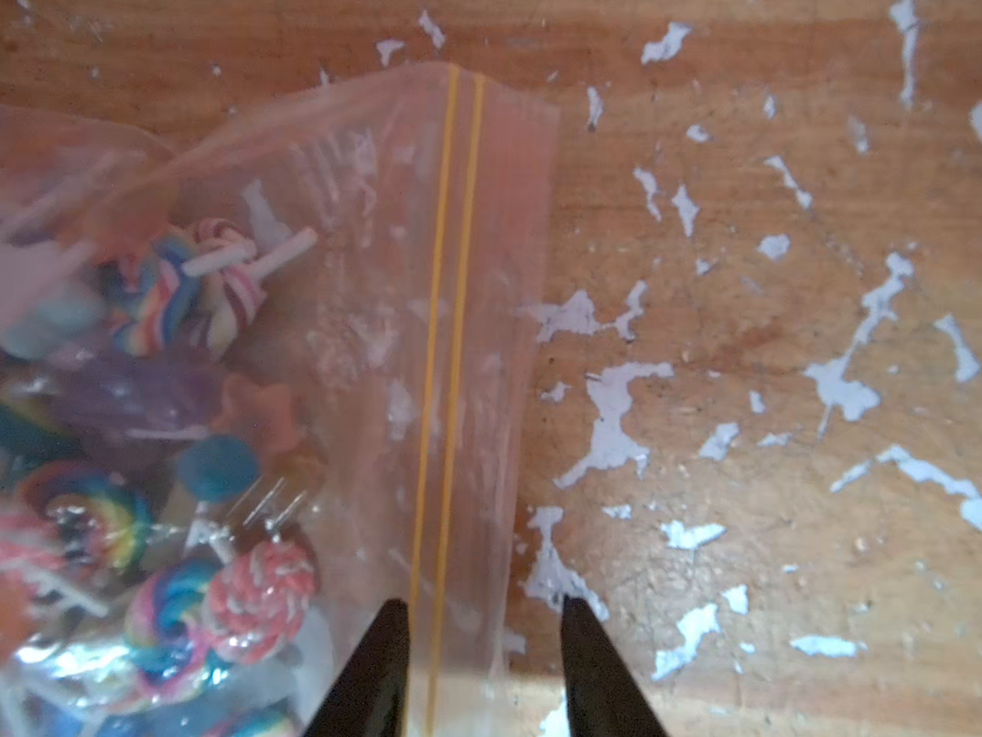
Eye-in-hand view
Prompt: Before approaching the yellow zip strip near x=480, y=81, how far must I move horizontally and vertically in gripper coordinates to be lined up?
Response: 0.1 cm right and 9.5 cm up

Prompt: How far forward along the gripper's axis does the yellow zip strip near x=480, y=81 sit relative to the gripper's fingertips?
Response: Approximately 5.9 cm

